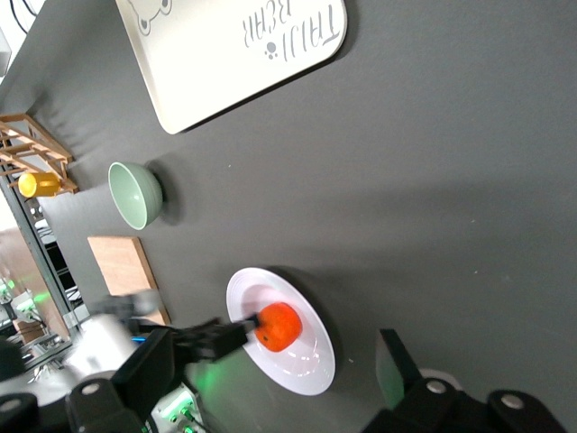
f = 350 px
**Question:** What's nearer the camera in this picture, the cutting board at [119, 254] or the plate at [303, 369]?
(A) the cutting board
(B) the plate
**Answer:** B

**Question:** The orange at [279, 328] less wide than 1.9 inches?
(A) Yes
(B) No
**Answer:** B

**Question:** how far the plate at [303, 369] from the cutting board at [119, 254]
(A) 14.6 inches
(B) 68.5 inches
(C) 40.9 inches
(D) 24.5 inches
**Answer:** D

